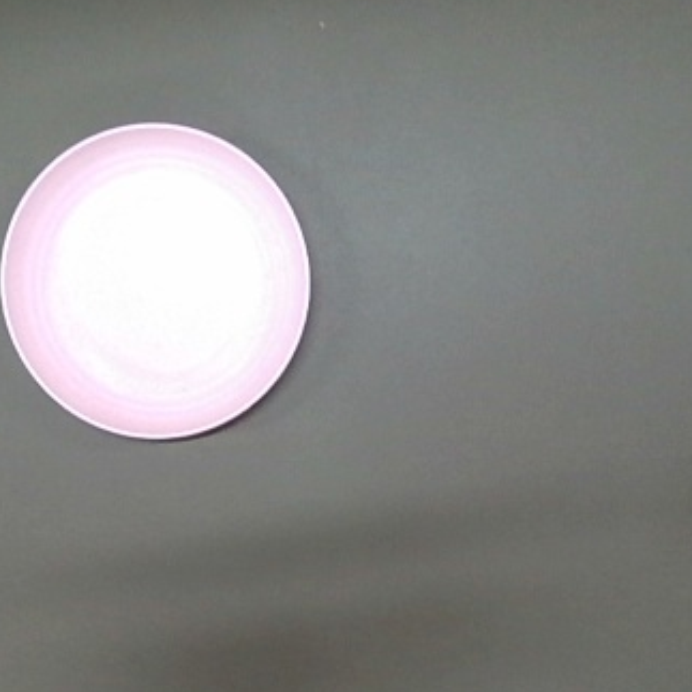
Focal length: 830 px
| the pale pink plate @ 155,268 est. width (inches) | 8 |
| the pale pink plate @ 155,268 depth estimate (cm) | 54 |
